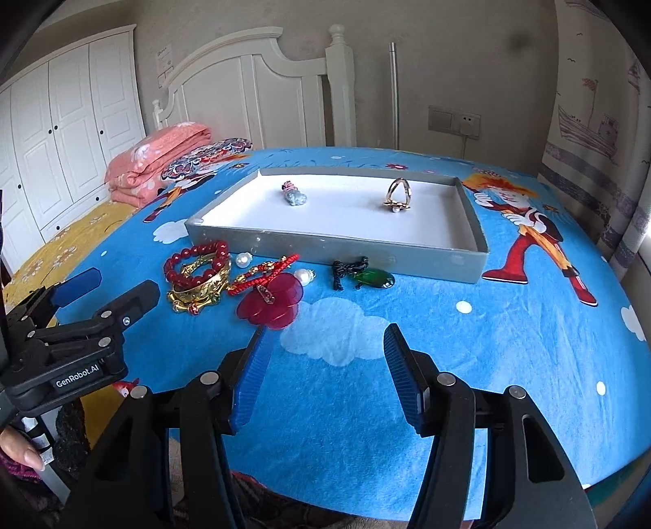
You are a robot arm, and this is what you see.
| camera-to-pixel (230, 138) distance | 34 in |
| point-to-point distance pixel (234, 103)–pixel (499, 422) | 52 in |
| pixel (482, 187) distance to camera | 13 in |
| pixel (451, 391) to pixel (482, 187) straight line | 15 in |
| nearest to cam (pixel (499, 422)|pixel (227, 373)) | pixel (499, 422) |
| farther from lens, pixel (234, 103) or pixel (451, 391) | pixel (234, 103) |
